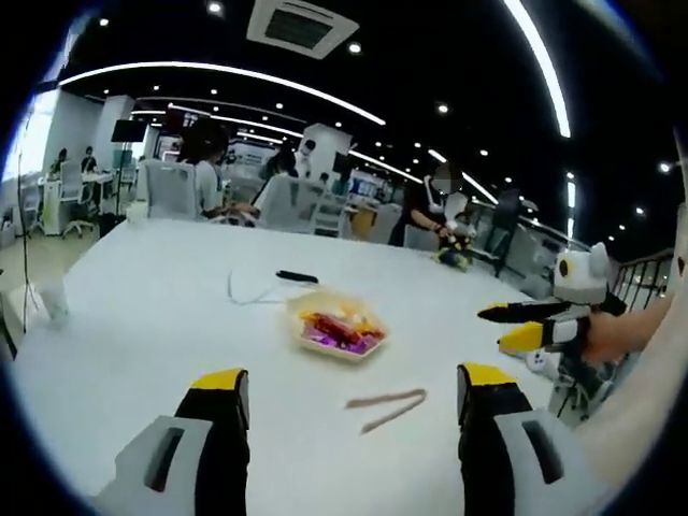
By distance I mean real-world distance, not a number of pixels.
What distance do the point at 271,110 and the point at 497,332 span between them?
19.220ft

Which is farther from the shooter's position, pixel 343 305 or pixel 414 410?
pixel 343 305

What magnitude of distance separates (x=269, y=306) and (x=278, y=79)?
3963 millimetres

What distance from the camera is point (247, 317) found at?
40.8 centimetres

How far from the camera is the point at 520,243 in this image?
4407 mm

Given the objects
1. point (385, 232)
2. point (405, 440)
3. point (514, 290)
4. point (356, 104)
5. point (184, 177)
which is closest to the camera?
point (405, 440)

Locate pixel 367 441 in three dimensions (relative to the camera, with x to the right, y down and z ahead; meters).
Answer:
(0.024, 0.234, 0.231)

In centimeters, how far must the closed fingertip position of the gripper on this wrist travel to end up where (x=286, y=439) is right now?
19.5

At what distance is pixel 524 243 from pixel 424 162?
3.211 meters

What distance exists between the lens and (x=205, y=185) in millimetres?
1114

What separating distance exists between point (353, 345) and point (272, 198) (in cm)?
143.4

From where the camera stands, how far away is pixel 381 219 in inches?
186.70

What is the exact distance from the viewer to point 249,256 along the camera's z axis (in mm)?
685

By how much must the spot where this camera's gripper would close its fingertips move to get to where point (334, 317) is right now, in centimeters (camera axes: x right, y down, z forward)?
(-2.6, 6.1, 33.0)

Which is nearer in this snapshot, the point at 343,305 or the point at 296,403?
the point at 296,403

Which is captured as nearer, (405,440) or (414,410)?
(405,440)

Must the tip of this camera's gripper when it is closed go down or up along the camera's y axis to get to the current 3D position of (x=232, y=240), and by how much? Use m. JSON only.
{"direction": "up", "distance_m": 0.134}

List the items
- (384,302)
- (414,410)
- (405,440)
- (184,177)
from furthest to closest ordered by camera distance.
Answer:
(184,177), (384,302), (414,410), (405,440)

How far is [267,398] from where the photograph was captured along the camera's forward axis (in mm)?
257

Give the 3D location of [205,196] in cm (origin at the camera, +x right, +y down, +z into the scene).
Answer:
(-86.4, -40.2, 114.0)

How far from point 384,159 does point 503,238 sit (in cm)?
415.7

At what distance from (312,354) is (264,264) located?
0.375m

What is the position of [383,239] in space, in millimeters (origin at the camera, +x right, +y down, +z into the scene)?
(731, -504, 4813)

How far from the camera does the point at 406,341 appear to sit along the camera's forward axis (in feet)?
1.596

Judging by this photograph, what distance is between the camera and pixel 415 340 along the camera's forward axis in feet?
1.641

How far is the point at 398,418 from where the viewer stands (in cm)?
27.7

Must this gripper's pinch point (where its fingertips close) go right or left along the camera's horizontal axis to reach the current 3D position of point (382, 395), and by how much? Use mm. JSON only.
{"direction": "right", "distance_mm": 56}
